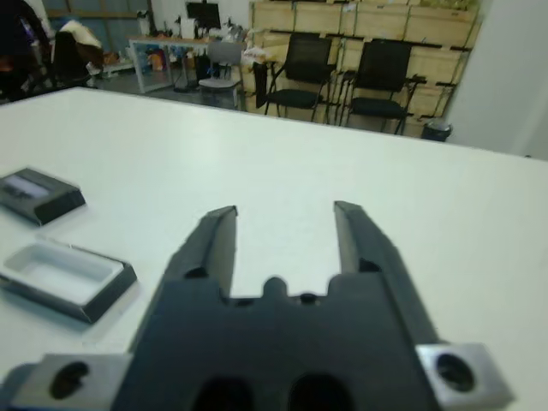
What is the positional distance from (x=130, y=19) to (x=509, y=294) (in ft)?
19.34

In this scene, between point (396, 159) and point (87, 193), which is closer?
point (87, 193)

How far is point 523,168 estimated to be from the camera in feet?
1.56

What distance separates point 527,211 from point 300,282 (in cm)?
35.9

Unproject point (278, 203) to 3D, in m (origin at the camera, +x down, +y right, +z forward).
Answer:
(-0.022, -0.005, 0.336)

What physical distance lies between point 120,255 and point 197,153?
248 millimetres

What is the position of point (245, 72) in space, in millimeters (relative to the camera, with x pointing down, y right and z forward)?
(-1612, -408, 2775)

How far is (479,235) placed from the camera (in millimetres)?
306

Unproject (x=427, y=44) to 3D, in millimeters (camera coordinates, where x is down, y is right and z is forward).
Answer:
(-1572, 1304, 2256)

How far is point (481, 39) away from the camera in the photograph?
204.1cm

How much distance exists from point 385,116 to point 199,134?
2082 mm

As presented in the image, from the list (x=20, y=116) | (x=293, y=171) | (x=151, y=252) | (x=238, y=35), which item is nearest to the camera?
(x=151, y=252)

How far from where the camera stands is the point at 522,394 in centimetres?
16.7

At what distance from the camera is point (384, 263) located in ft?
0.24

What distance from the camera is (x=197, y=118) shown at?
1.965ft

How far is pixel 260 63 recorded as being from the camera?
233.8 cm

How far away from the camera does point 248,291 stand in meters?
0.22

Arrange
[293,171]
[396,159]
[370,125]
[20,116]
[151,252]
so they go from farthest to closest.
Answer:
[370,125], [20,116], [396,159], [293,171], [151,252]

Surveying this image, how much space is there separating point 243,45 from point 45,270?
10.590 feet

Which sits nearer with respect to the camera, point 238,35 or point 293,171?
point 293,171

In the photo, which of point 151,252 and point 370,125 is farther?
point 370,125

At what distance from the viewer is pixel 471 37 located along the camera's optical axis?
2113 mm

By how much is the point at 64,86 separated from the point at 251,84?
1667 millimetres
